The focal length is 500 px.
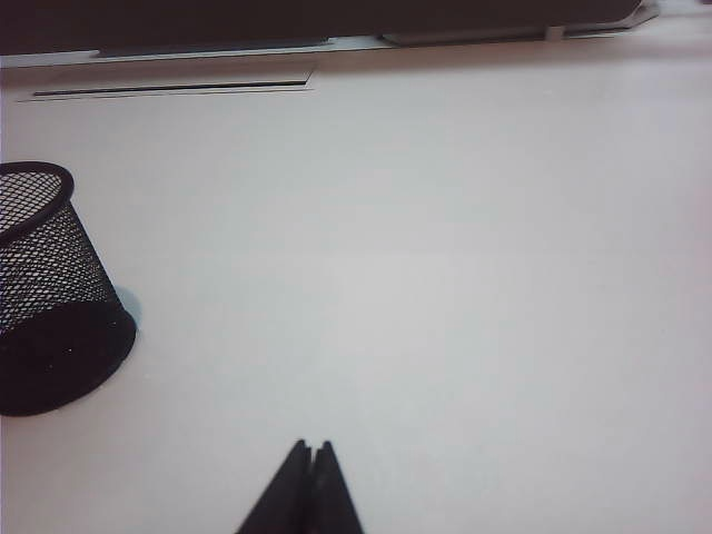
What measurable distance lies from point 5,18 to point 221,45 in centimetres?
32.4

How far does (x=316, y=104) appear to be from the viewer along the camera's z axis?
57.4cm

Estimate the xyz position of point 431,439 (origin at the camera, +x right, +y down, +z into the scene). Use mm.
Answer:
(31, 79, 229)

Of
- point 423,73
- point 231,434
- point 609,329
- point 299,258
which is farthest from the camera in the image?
point 423,73

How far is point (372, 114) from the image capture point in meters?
0.54

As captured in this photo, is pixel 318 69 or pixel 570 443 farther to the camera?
pixel 318 69

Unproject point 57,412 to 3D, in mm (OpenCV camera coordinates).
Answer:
(-154, 74, 257)

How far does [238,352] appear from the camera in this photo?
28.0 centimetres

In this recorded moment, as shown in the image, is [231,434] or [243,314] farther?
[243,314]

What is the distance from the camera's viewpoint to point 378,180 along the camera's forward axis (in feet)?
1.39

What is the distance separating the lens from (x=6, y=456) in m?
0.24

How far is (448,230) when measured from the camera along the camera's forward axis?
1.175 ft

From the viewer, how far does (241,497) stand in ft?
0.70

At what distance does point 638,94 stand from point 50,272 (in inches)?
21.68

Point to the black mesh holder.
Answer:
[50,289]

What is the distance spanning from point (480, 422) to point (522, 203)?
19.9cm

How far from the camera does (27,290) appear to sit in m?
0.23

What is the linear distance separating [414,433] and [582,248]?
0.588 feet
